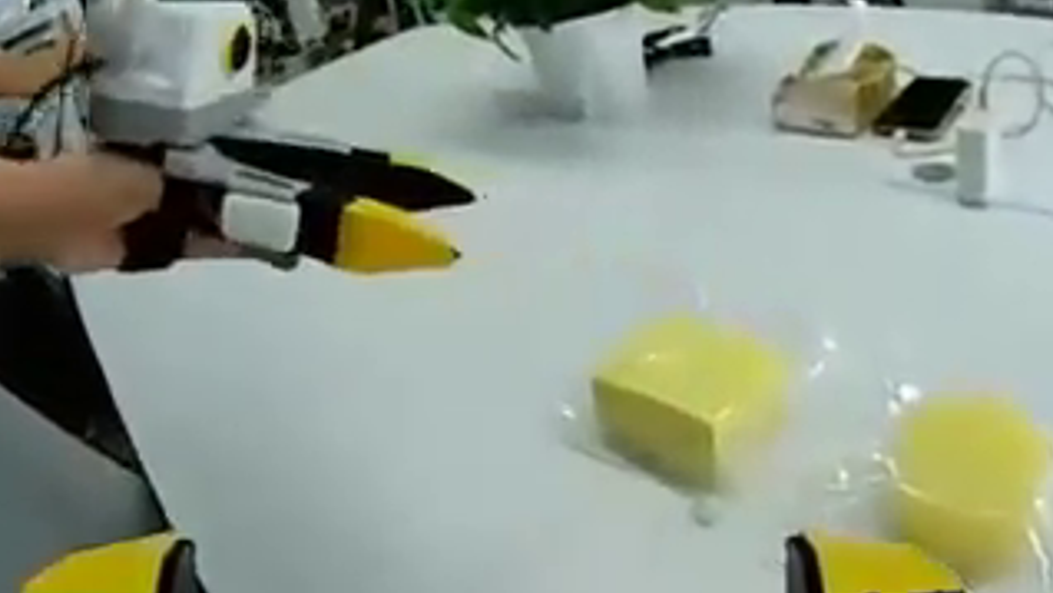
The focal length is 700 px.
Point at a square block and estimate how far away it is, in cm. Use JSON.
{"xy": [693, 399], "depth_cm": 32.9}
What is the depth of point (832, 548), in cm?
9.4
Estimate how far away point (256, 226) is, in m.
0.28
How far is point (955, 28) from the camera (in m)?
0.83
